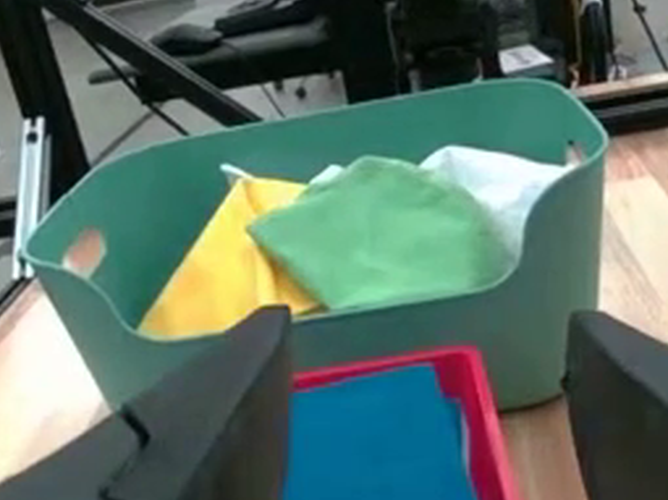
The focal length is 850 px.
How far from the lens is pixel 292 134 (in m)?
0.521

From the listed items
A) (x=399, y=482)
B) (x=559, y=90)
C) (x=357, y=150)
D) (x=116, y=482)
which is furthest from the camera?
(x=357, y=150)

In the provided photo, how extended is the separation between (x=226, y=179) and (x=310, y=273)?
0.391 feet

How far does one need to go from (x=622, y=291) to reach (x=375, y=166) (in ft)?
0.524

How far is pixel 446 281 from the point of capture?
1.316 feet

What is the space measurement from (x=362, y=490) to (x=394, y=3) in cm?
52.4

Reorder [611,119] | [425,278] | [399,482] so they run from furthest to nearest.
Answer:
[611,119]
[425,278]
[399,482]

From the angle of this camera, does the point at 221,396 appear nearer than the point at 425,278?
Yes

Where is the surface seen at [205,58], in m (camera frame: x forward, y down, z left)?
(1.192, -0.271, 0.180)

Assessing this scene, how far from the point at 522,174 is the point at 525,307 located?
0.317ft

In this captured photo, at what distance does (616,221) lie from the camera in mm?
578

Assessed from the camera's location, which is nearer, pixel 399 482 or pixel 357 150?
pixel 399 482

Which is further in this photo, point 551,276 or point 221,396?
point 551,276

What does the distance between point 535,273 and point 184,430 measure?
0.998 ft

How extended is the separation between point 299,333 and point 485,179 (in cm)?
14.8

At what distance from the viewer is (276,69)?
1.199m

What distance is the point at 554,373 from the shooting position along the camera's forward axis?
394mm

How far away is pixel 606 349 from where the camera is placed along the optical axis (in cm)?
9.1

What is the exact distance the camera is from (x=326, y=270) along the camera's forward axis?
0.427 meters

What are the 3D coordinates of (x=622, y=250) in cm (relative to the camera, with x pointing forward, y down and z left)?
(53.6, 0.0, -18.3)

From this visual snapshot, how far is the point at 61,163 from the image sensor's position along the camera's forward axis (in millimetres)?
782

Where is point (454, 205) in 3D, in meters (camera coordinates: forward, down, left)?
(0.440, -0.023, -0.063)

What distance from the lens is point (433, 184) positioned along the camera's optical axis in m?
0.452
